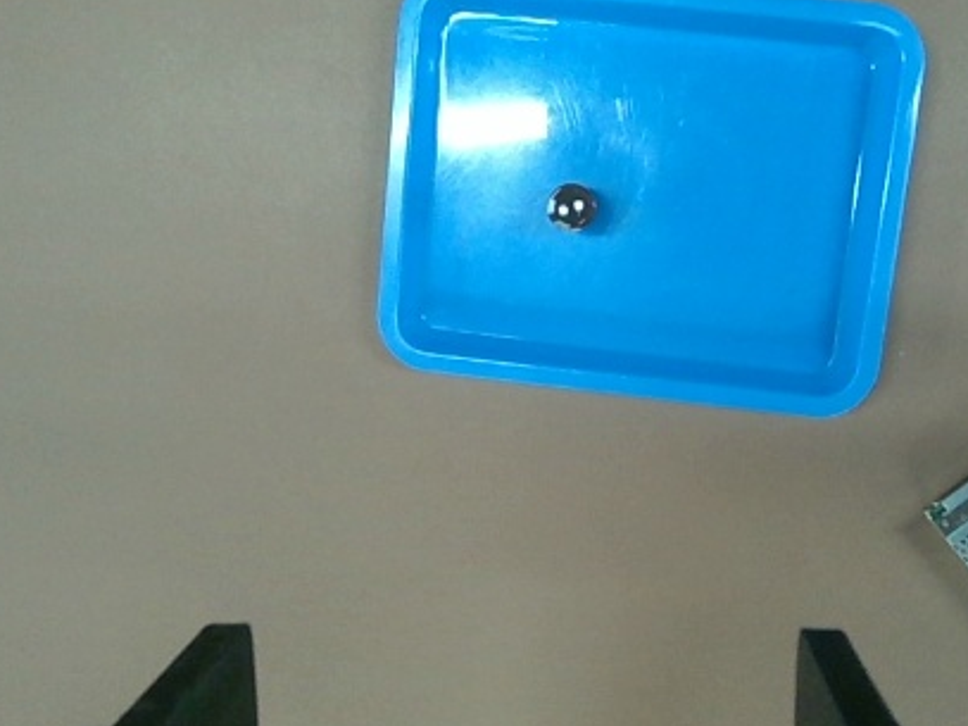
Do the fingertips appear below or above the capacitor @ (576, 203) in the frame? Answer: Below.
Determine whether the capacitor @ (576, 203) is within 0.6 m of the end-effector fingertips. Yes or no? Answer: Yes.
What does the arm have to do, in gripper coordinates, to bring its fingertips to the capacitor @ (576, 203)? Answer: 0.006 m to the right / 0.105 m up / 0.423 m forward.
